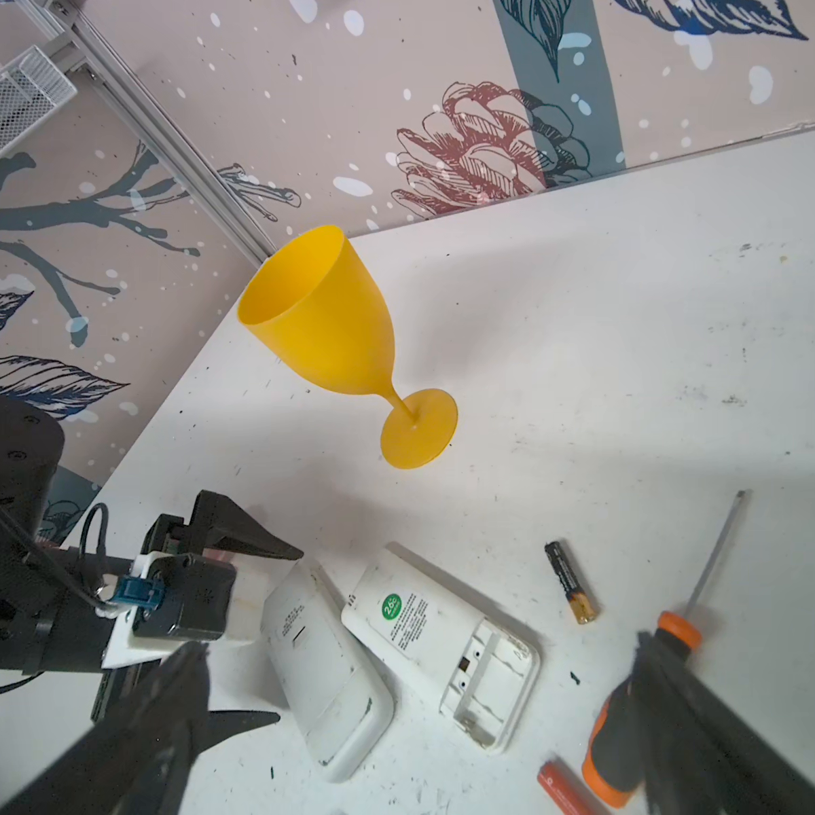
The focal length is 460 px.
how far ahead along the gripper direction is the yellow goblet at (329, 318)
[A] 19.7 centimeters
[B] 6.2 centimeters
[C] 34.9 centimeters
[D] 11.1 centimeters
A
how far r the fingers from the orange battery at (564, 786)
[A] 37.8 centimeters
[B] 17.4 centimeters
B
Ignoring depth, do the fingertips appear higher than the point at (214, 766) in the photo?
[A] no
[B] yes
B
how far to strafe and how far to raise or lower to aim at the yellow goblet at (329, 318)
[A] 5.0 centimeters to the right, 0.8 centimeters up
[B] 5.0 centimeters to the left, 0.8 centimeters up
B
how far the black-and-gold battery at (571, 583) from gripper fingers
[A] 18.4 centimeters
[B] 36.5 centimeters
A
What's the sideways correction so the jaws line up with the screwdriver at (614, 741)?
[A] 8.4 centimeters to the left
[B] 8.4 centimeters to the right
B
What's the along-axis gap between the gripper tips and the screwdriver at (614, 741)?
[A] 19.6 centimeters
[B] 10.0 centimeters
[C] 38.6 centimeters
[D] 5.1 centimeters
D
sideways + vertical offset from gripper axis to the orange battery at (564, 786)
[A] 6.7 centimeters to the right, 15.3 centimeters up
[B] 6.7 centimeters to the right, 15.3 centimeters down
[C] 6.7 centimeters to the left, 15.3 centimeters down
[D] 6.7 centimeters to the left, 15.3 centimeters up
B
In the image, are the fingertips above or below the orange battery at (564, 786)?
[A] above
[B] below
A
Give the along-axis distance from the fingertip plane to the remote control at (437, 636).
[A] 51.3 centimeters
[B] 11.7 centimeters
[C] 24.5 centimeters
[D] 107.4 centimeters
B
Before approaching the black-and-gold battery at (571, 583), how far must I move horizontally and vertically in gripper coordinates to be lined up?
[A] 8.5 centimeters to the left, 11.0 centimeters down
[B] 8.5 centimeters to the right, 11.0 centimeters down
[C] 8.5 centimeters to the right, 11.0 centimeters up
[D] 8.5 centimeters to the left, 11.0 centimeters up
B
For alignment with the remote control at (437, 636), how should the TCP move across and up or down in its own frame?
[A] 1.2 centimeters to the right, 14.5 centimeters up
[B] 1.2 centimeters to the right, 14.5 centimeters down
B
